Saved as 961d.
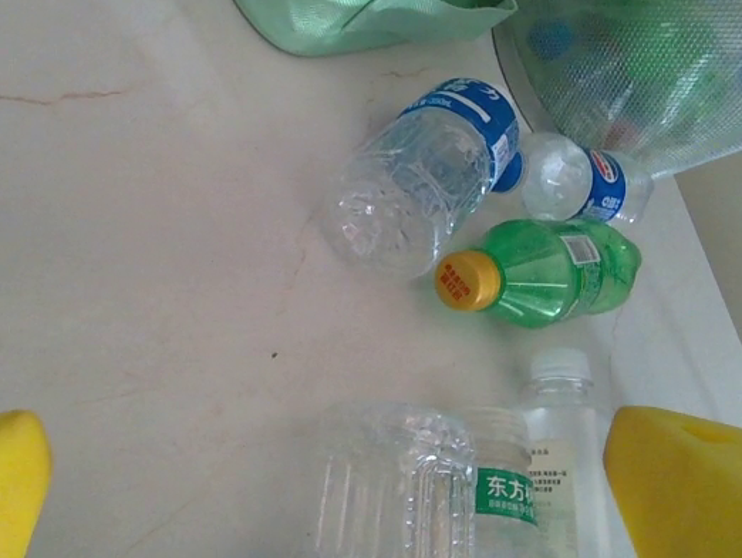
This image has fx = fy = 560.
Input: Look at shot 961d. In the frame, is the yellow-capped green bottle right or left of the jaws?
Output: right
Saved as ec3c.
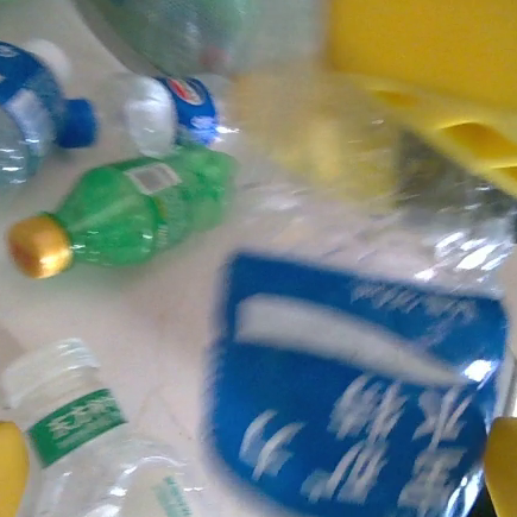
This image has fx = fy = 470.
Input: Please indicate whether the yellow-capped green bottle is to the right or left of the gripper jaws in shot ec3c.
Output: left
